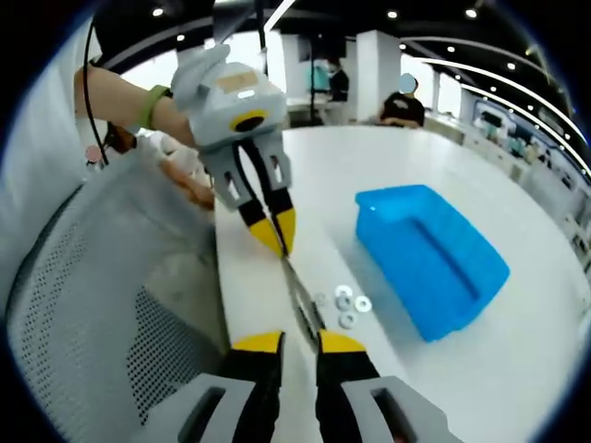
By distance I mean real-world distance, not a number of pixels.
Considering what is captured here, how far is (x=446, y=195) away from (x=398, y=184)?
11.3 cm

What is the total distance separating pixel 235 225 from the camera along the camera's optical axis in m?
0.255

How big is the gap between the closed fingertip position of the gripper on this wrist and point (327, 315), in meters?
0.043

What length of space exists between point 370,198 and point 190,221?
22.0cm

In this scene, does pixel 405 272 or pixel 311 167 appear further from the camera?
pixel 311 167

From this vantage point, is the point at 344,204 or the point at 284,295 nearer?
the point at 284,295

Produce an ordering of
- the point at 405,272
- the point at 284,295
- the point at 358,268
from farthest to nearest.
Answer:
the point at 358,268 → the point at 284,295 → the point at 405,272

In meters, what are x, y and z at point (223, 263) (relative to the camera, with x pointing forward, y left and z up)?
(0.207, 0.084, -0.031)

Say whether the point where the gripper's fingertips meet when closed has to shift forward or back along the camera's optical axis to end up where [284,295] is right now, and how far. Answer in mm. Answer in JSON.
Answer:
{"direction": "forward", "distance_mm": 52}

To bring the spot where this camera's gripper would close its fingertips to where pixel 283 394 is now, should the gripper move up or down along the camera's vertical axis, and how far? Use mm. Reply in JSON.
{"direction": "down", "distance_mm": 57}

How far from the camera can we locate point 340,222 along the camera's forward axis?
252mm

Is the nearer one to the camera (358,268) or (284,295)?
(284,295)

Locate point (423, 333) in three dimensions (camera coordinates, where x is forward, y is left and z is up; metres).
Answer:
(0.130, -0.109, -0.086)

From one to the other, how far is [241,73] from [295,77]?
4.194 m

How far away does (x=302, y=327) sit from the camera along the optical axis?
0.154 meters

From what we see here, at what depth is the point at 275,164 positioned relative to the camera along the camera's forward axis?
18.6 cm

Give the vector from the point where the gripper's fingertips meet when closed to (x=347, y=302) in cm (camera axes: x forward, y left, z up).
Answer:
(4.3, -4.1, 0.1)

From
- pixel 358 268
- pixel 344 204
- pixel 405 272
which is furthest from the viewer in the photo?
pixel 344 204

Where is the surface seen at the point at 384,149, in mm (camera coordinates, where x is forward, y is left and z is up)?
(493, -251, 254)

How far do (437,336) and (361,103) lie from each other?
421.9 cm

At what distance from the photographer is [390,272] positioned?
175 millimetres

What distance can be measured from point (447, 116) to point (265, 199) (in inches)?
216.80

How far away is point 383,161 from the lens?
0.420 m

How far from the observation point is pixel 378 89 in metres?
2.593

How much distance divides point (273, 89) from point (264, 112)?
18 millimetres

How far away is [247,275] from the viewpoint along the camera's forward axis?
0.195 m

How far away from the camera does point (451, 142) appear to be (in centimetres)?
72.2
